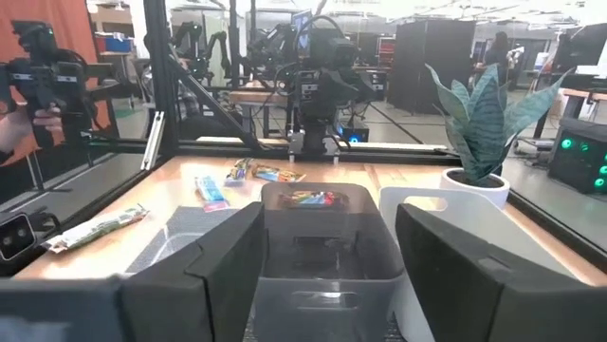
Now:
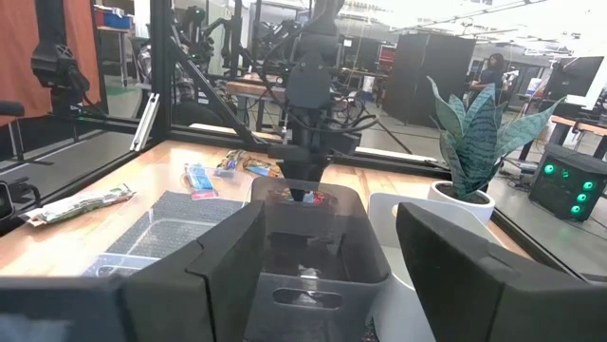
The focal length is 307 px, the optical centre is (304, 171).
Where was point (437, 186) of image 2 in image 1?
[449, 174]
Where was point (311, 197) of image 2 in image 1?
[322, 197]
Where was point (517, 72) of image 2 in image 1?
[522, 49]
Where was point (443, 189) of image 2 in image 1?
[454, 176]
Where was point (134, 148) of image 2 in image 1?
[144, 167]
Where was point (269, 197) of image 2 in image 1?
[281, 201]
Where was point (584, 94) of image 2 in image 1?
[596, 63]
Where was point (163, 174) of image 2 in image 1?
[175, 190]
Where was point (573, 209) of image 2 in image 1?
[596, 182]
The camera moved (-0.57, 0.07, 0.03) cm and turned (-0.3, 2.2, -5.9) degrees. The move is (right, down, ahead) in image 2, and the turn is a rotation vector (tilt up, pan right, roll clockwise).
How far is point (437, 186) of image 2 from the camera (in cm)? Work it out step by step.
Match in image 1: (449, 174)
Lens distortion: small
Corrected for the turn = (449, 174) rotated by (0.3, -2.2, 5.9) degrees = (434, 186)
Disparity in x = 434 - 437 = -3 px, too small to triangulate
Depth by eye ≈ 50.5 cm
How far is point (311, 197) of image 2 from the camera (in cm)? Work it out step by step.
Match in image 1: (322, 197)
Lens distortion: small
Corrected for the turn = (322, 197) rotated by (0.3, -2.2, 5.9) degrees = (308, 196)
Disparity in x = 308 - 311 = -3 px, too small to triangulate
Depth by eye ≈ 40.9 cm
